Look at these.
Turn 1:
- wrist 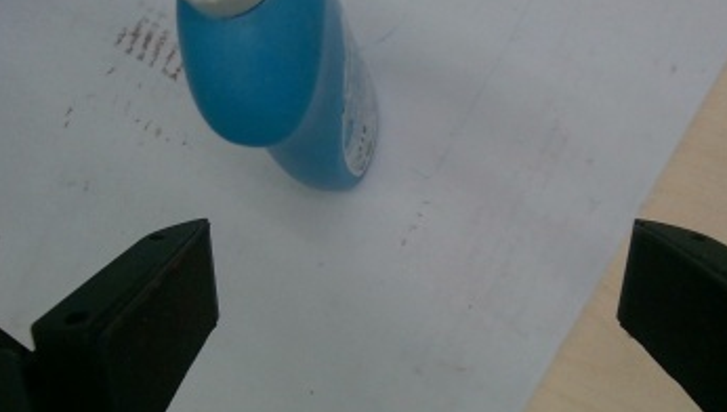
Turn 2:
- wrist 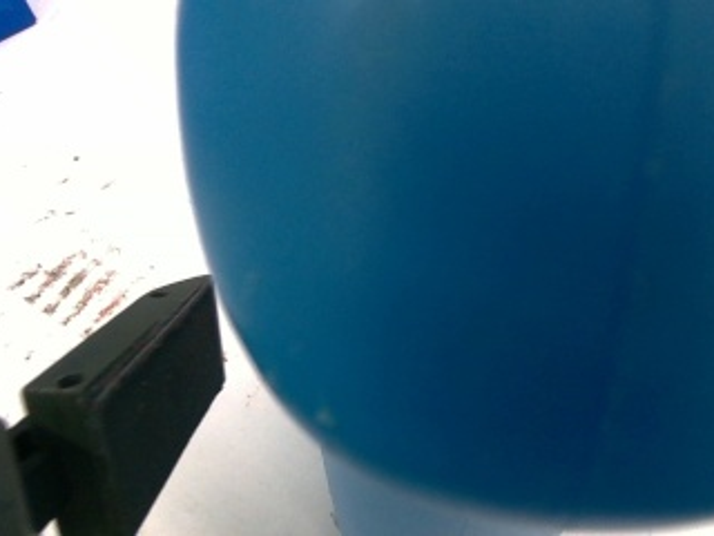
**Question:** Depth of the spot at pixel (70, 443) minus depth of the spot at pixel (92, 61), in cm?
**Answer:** -26.6 centimetres.

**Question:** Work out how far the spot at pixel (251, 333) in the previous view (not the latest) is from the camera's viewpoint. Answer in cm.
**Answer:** 30.9 centimetres.

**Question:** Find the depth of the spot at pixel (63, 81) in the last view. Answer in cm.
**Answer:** 31.7 centimetres.

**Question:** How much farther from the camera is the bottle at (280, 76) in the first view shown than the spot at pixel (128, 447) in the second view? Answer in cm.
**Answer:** 8.6 centimetres.

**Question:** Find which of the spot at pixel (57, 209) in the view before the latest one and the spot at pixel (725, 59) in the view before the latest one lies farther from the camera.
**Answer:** The spot at pixel (57, 209) in the view before the latest one.

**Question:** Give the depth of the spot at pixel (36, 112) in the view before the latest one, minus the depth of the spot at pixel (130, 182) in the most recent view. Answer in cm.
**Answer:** 9.8 centimetres.

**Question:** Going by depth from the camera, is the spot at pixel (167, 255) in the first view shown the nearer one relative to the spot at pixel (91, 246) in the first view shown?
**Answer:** Yes.

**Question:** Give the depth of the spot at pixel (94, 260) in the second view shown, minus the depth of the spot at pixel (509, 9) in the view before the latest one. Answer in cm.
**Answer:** -8.0 centimetres.

